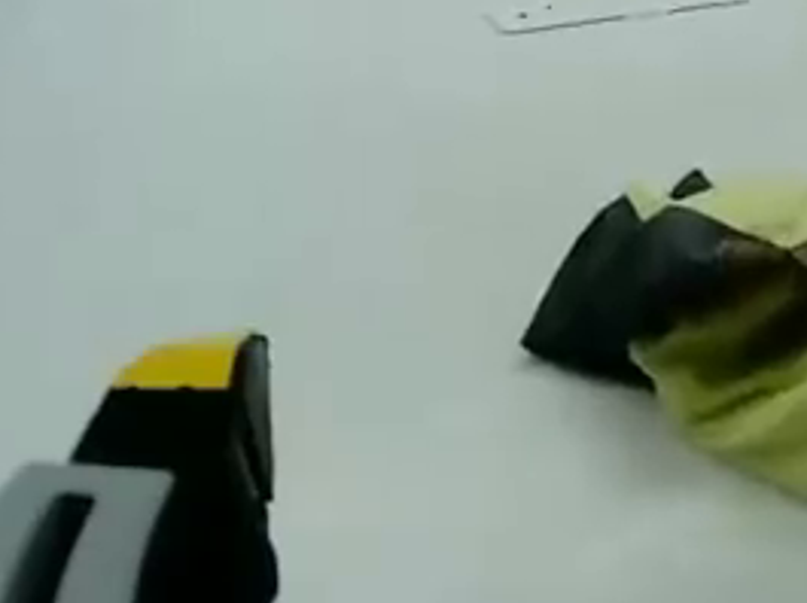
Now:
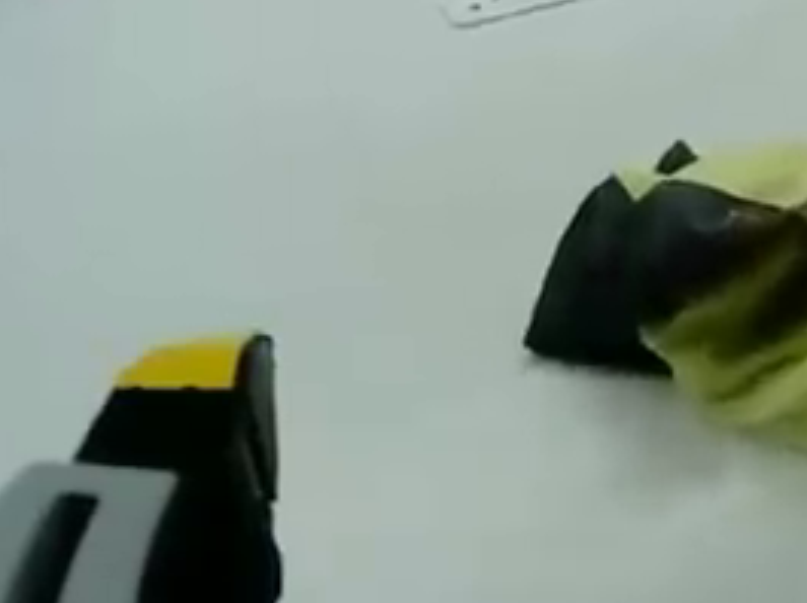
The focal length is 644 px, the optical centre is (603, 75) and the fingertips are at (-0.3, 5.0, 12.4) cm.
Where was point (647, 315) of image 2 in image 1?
[638, 332]
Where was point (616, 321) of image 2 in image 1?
[613, 333]
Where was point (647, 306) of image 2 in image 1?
[641, 323]
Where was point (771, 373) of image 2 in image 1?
[748, 402]
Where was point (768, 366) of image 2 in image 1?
[747, 395]
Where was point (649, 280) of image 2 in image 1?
[647, 299]
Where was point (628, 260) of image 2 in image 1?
[630, 277]
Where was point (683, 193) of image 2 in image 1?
[683, 220]
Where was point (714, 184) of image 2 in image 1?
[715, 215]
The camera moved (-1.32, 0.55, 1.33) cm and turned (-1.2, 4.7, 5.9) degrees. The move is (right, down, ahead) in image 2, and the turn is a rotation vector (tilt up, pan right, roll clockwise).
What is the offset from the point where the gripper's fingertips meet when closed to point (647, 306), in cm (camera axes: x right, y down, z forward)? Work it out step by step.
In image 1: (641, 323)
Lens distortion: small
Without the rotation = (641, 323) rotated by (1.2, -4.7, -5.9) degrees = (612, 304)
Parallax in x = 612 - 647 = -35 px
Pixels from centre = 612 - 603 = 9 px
Depth = (focal length * move right - pixels from centre * move ahead) / parallax = (644 * (-1.32) - 9 * 1.33) / (-35) = (-850.08 - 11.97) / (-35) = -862.05 / (-35) = 24.6 cm
Right of the camera: about 1.8 cm
Down from the camera: about 9.2 cm
Offset = (right, down, depth) - fingertips = (1.8, 9.2, 24.6) - (-0.3, 5.0, 12.4) = (2.1, 4.2, 12.2) cm
Between the fingers? no
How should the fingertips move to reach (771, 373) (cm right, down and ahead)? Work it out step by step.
In image 1: (748, 402)
Lens distortion: too large to triangulate
Estimated depth: about 24.1 cm
Right of the camera: about 7.0 cm
Down from the camera: about 12.4 cm
Offset = (right, down, depth) - fingertips = (7.0, 12.4, 24.1) - (-0.3, 5.0, 12.4) = (7.3, 7.4, 11.7) cm
Between the fingers? no
